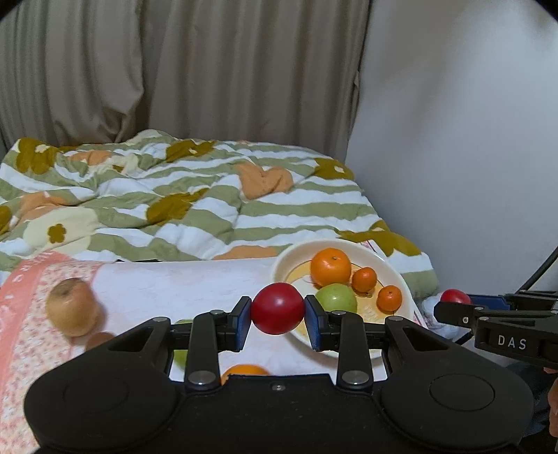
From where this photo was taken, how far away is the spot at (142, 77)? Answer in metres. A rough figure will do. 0.95 m
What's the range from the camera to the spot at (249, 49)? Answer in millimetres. 1007 mm
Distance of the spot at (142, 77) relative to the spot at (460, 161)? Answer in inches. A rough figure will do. 55 in
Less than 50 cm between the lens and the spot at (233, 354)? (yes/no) Yes
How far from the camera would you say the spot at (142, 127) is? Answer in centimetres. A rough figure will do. 116 cm
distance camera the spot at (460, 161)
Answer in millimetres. 650 mm
